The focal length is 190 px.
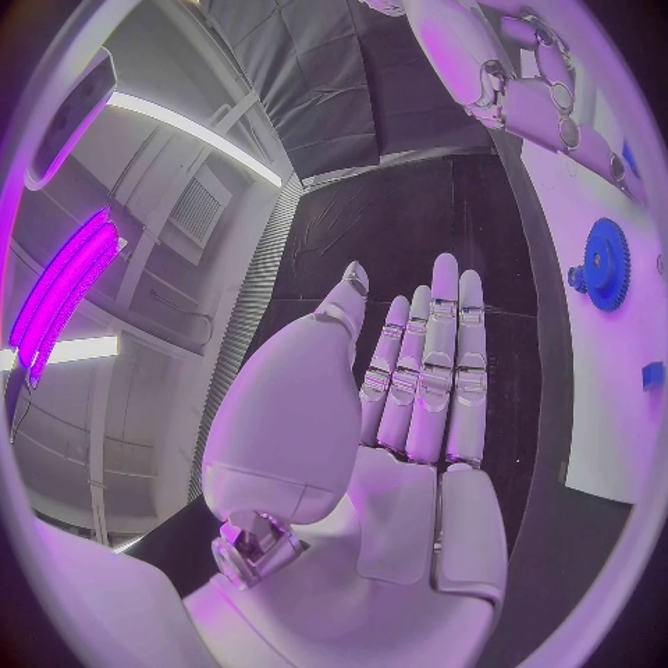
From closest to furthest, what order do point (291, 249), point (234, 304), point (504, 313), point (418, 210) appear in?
point (504, 313) < point (418, 210) < point (291, 249) < point (234, 304)

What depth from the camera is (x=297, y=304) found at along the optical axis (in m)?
1.061

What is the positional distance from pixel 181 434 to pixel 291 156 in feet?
7.060

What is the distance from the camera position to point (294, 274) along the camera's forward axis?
1138mm

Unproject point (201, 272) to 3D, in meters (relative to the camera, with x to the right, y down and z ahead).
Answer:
(-1.389, -0.535, 1.590)

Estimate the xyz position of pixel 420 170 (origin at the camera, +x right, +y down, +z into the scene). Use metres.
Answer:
(0.478, -0.758, 0.845)

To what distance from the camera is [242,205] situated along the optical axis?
1.845 m

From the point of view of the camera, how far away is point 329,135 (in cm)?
91.0

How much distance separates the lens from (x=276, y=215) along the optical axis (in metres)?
1.543

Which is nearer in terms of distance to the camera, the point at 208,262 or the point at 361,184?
the point at 361,184

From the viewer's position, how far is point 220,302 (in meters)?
1.689

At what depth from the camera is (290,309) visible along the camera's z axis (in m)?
1.084

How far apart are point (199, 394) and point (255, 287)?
3.324 feet

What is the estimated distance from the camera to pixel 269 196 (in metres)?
1.806

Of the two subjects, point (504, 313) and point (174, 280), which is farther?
point (174, 280)

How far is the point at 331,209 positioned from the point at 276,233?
586 mm

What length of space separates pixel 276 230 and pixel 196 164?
1033 millimetres

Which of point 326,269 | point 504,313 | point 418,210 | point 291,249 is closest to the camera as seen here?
point 504,313

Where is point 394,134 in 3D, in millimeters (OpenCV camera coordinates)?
(348, -977, 848)

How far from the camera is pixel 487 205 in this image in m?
0.614

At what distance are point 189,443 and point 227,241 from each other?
5.651ft

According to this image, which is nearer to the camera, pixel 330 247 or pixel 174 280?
pixel 330 247

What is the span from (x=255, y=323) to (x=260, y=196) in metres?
1.408
